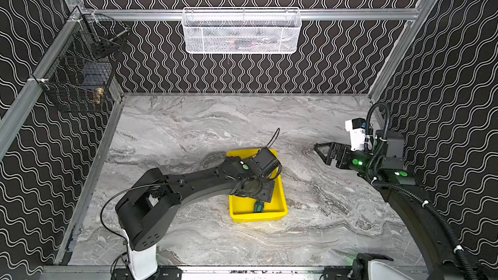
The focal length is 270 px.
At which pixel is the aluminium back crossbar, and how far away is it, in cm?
(86, 13), 92.9 cm
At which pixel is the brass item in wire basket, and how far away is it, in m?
(97, 94), 0.836 m
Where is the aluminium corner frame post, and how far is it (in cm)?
(411, 29), 97.6 cm
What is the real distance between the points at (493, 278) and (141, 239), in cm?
54.7
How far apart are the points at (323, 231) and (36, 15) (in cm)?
107.5
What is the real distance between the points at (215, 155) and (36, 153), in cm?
55.8
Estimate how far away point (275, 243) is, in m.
0.834
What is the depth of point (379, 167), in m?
0.629
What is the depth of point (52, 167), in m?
0.812
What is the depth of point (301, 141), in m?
1.072
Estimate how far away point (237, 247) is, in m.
0.826
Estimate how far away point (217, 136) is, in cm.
108.3
